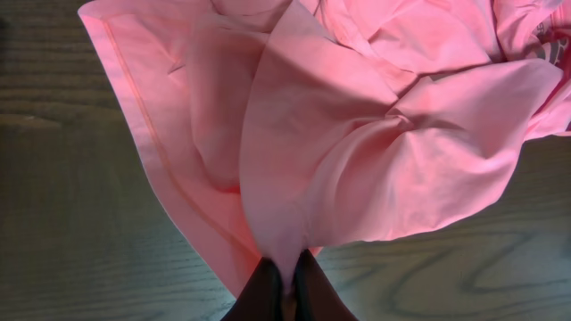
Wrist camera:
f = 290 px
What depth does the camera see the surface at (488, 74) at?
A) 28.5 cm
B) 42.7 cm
A
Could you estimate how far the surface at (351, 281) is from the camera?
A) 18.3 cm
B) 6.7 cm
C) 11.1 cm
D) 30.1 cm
D
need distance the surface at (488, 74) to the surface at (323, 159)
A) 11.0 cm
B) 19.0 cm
B
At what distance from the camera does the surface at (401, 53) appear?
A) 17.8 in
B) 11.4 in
B
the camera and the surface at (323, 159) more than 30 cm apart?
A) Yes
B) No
B
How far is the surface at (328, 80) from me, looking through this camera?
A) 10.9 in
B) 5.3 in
A
